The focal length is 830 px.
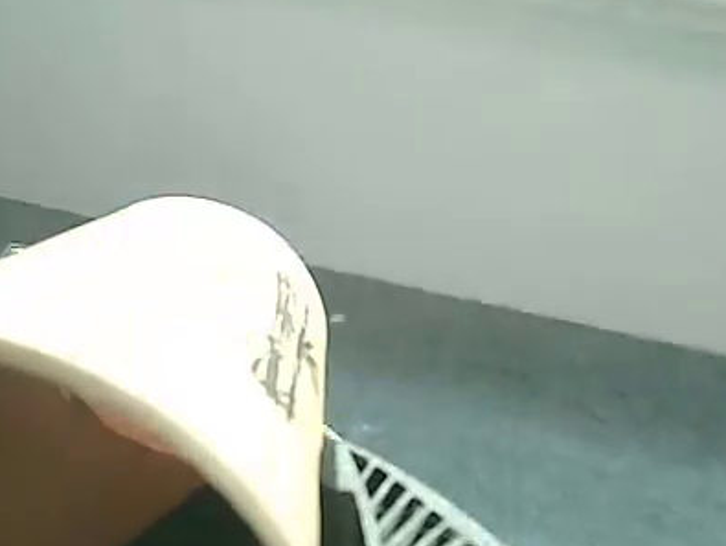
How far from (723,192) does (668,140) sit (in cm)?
5.2

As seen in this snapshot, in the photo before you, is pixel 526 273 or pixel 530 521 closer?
pixel 530 521

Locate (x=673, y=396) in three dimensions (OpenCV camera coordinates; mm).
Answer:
(197, 78, 530)

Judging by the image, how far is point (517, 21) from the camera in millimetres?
516

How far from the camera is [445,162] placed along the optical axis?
59.2 centimetres

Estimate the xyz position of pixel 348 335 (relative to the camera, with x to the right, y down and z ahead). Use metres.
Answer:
(-0.010, 0.043, 0.574)

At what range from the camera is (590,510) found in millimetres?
466

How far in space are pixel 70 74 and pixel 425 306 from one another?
0.312m

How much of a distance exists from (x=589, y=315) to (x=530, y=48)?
0.687 feet

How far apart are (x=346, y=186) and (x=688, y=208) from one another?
240mm

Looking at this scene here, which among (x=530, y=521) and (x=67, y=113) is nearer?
(x=530, y=521)

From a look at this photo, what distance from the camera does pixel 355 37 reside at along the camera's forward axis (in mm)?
547

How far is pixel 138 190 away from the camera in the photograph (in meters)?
0.678

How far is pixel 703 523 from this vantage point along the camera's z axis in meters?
0.460

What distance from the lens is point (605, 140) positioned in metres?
0.552

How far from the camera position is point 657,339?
0.613 m
